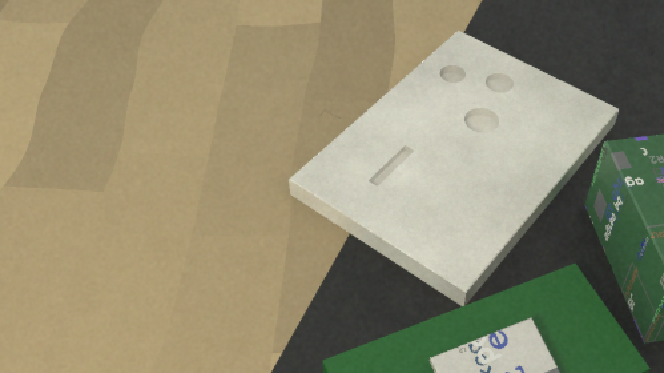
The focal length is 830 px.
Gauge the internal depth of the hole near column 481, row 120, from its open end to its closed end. About 0.5 cm
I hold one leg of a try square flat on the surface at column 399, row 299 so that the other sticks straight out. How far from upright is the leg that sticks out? About 0 deg
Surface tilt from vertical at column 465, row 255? About 90 deg
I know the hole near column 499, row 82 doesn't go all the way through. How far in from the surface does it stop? About 0.4 cm
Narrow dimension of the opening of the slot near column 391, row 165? About 0.5 cm
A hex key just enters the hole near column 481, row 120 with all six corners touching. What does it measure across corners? About 1.7 cm
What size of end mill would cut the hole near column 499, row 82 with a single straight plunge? About 1.4 cm
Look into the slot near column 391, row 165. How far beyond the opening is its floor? About 0.4 cm
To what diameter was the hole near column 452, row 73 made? About 1.3 cm
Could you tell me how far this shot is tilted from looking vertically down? About 40 deg
